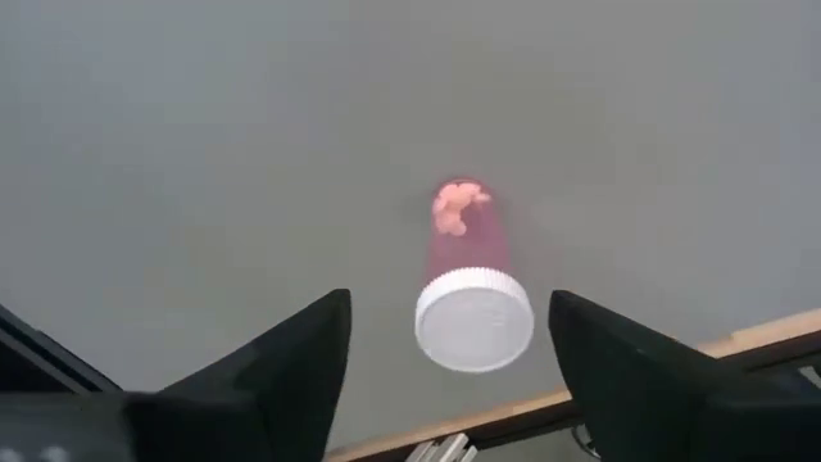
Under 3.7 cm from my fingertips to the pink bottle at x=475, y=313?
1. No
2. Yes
2.

